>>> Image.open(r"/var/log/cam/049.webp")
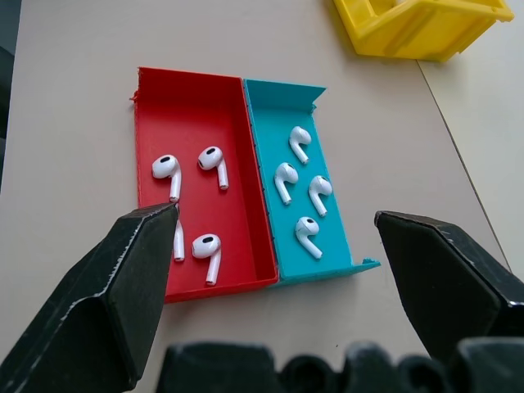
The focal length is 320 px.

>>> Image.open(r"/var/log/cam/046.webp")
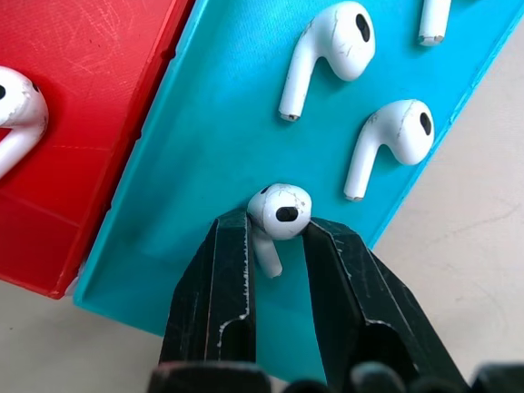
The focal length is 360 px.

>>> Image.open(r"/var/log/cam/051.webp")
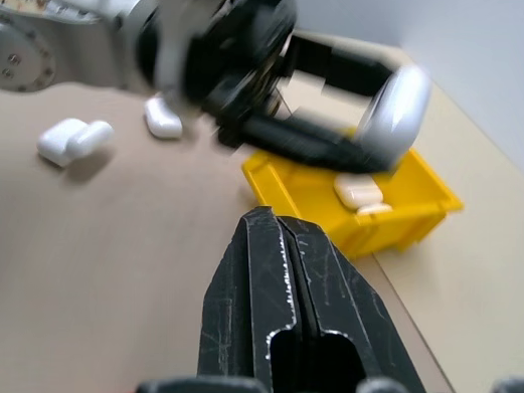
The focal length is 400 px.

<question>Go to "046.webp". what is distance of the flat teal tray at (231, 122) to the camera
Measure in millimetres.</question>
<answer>The flat teal tray at (231, 122) sits about 98 mm away.</answer>
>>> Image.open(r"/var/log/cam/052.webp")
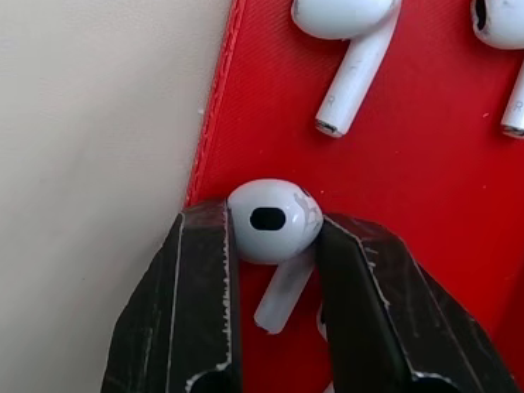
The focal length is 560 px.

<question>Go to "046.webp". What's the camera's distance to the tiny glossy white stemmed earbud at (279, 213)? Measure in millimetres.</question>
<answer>90 mm.</answer>
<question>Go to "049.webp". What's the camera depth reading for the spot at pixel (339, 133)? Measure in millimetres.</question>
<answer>Estimated at 284 mm.</answer>
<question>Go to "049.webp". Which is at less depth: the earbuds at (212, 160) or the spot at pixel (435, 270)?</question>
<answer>The closer one is the spot at pixel (435, 270).</answer>
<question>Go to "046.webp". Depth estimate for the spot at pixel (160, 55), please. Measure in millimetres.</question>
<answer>Roughly 78 mm.</answer>
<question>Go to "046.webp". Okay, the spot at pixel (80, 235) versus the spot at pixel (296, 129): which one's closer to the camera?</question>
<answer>The spot at pixel (80, 235) is nearer.</answer>
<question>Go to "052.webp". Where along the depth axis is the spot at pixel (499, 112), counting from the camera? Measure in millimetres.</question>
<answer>Depth: 106 mm.</answer>
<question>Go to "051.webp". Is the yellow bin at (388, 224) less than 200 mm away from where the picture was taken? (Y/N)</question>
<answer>N</answer>
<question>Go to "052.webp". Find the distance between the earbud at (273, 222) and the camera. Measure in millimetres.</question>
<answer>Its depth is about 89 mm.</answer>
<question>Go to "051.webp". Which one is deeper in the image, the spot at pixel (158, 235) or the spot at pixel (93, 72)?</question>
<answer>The spot at pixel (158, 235), I'd say.</answer>
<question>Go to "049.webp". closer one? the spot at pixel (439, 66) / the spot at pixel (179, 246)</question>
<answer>The spot at pixel (179, 246), by the look of it.</answer>
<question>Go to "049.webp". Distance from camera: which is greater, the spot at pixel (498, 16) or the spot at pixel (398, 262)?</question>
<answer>Probably the spot at pixel (498, 16).</answer>
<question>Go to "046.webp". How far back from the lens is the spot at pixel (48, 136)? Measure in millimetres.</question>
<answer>About 91 mm from the camera.</answer>
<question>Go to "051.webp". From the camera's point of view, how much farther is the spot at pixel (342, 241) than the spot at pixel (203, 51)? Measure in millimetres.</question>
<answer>Just about 141 mm.</answer>
